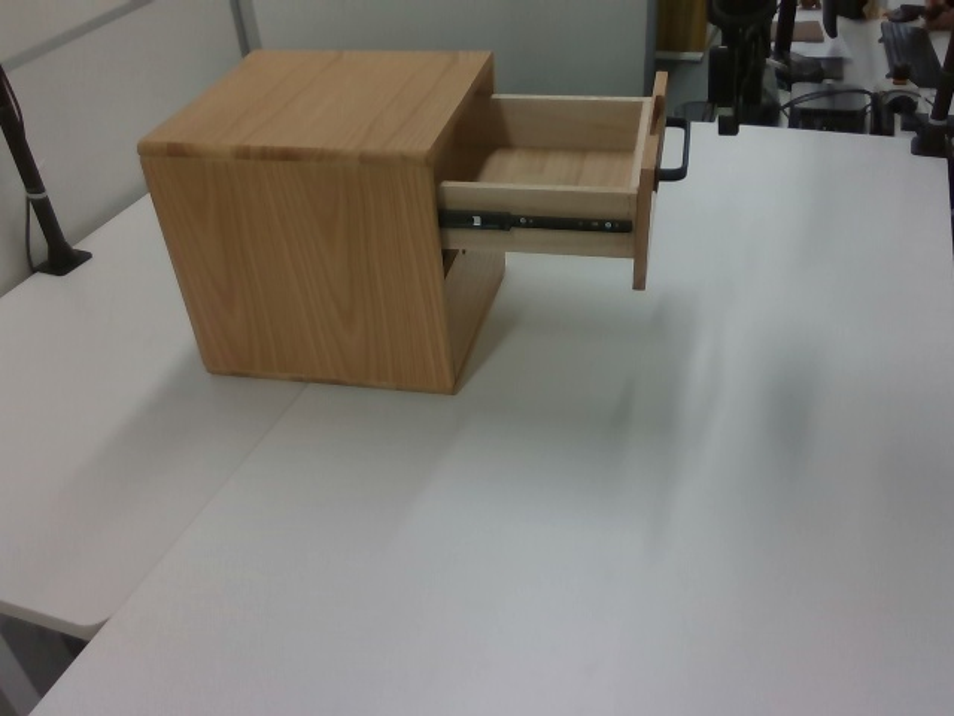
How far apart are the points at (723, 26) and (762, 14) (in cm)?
4.0
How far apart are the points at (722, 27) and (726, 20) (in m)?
0.01
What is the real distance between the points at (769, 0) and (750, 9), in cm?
2.3
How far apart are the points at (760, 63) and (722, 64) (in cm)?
11.3
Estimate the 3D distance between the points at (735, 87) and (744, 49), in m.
0.04
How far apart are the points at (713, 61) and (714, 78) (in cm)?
1.7
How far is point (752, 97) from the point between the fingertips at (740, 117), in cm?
4.4
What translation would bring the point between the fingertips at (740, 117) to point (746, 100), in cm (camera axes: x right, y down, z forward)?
1.6, -2.7, 3.0
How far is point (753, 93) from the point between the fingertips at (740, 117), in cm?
4.5
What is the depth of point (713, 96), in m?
0.97
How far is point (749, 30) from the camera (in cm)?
98.1
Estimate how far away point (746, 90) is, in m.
1.07
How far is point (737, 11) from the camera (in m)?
0.95
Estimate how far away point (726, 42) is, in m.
0.97
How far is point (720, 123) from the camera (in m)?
1.00
